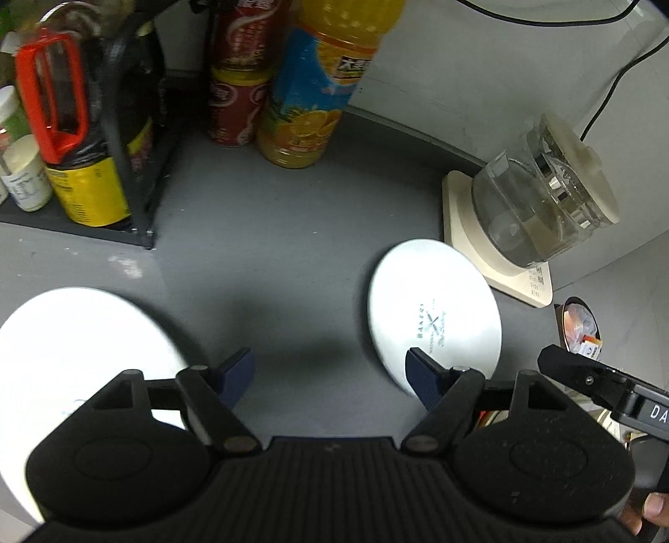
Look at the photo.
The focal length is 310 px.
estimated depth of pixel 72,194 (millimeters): 169
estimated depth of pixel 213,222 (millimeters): 285
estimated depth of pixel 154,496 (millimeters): 39
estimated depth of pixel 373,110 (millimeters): 356
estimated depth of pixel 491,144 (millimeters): 385
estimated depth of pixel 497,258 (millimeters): 344
